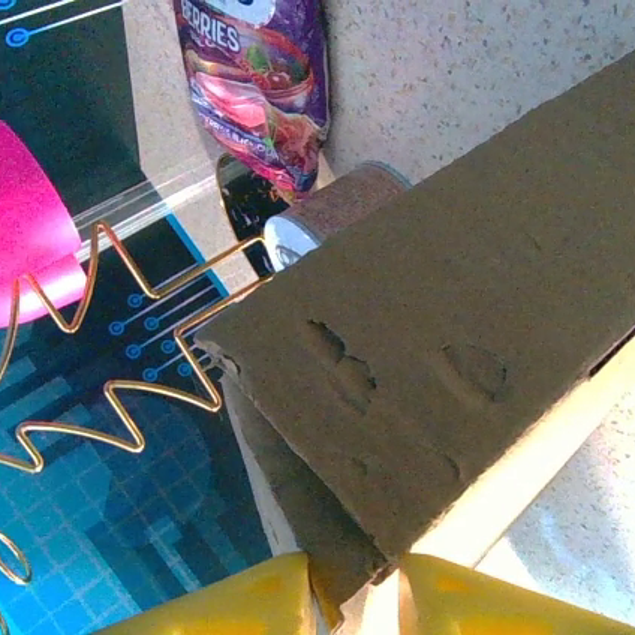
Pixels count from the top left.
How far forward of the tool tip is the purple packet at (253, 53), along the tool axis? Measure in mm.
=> 252 millimeters
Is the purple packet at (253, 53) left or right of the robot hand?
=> Left
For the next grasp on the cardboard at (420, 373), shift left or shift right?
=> Right
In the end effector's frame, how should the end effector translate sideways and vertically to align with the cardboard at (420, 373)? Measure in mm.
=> Right: 11 millimeters, then up: 25 millimeters
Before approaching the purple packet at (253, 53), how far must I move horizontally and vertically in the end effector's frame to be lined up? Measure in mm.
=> Left: 50 millimeters, then up: 83 millimeters
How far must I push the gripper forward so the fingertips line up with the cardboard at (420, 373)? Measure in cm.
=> 2.4 centimeters
